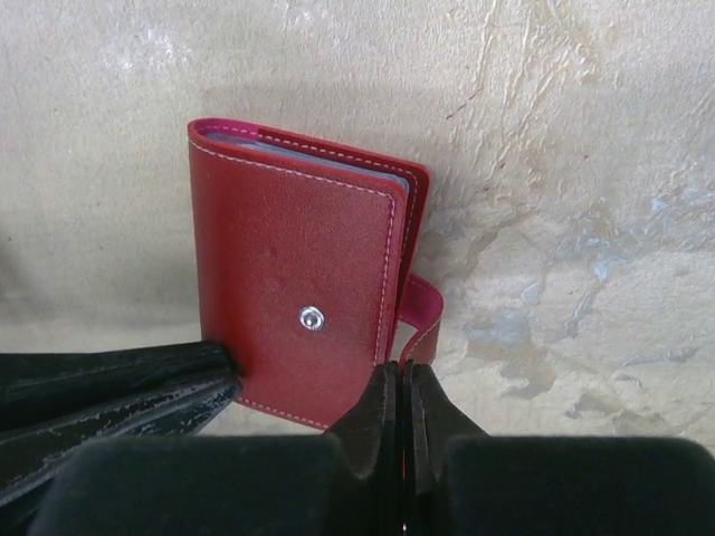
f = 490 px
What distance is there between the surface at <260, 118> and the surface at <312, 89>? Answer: I get 2.0 centimetres.
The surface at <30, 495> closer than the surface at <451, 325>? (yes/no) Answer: Yes.
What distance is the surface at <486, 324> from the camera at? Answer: It's about 18.2 centimetres away.
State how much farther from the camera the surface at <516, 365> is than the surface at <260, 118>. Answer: Around 2.5 centimetres, I think.
